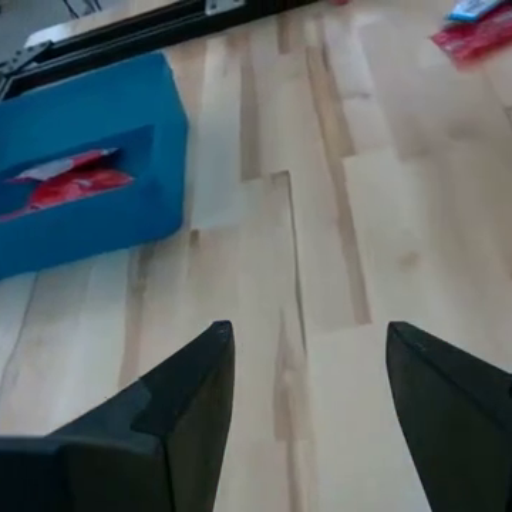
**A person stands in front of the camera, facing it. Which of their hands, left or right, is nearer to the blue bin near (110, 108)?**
right

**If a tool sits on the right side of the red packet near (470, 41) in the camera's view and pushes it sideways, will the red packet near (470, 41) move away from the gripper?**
no

